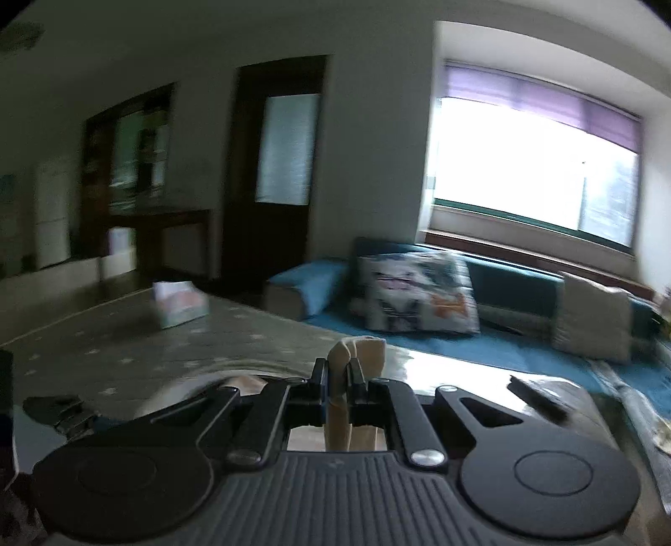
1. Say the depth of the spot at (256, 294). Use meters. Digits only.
2.454
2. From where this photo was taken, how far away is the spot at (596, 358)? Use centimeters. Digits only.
132.3
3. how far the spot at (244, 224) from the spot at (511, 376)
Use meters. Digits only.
2.572
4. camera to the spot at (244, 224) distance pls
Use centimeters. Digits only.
268.8
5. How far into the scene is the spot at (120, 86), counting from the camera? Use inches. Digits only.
101.5
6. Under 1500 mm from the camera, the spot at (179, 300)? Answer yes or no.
yes
